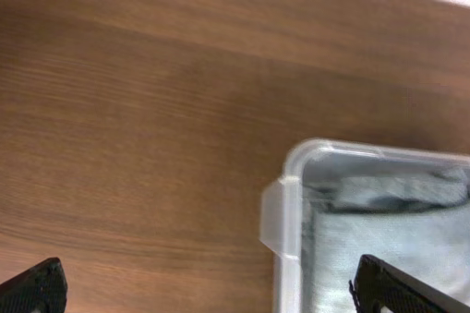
Query: Camera view: the light jeans at pixel [397, 232] left or right of the gripper?
Result: right
Query: How far forward along the gripper's pointing direction does the light jeans at pixel [397, 232] sit relative to the gripper's fingertips (m)?
Result: 0.112
